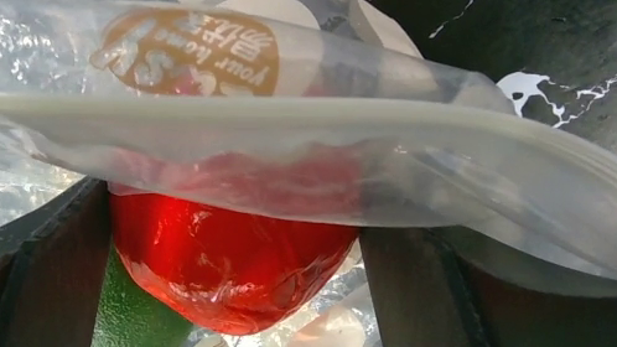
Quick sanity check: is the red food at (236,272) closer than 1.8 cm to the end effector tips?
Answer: Nope.
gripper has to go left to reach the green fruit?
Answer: Yep.
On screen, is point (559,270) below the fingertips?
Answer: Yep.
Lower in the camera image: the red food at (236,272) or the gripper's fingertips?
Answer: The red food at (236,272).
